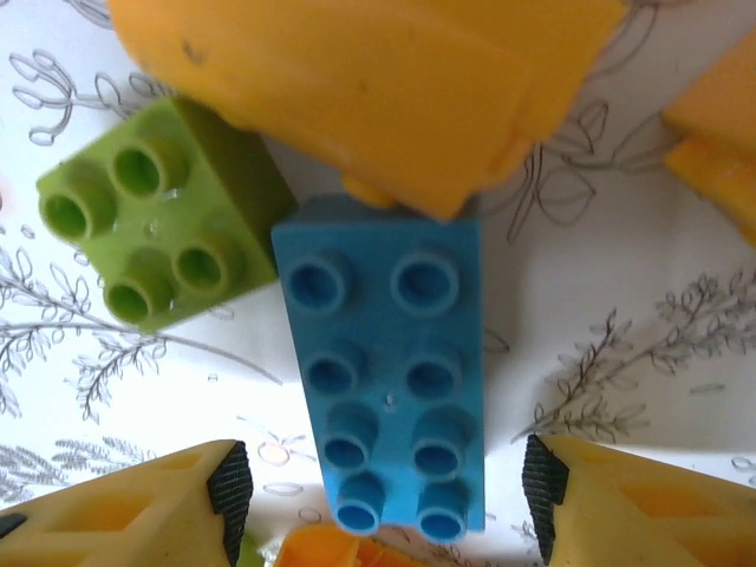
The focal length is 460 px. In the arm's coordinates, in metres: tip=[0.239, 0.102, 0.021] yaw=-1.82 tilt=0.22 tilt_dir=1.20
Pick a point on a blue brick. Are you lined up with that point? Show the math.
Blue brick: at (384, 390)
Spot straight below the gripper: (387, 458)
Gap right in the picture ≈ 0.001 m
Gap up in the picture ≈ 0.022 m
Picture right, in the arm's axes = (cos(yaw), sin(yaw)) = (cos(-1.82), sin(-1.82)) = (-0.247, -0.969)
Picture up, in the arm's axes = (-sin(yaw), cos(yaw)) = (0.969, -0.247)
Move = gap right · picture right + gap up · picture up = 0.001 · (-0.247, -0.969) + 0.022 · (0.969, -0.247) = (0.021, -0.006) m
Goal = tip + move = (0.239, 0.102) + (0.021, -0.006) = (0.260, 0.096) m
Length of the move = √(0.021² + (-0.006)²) = 0.022 m
Lined up (within 0.02 m)? 0.022 ≥ 0.02, so no
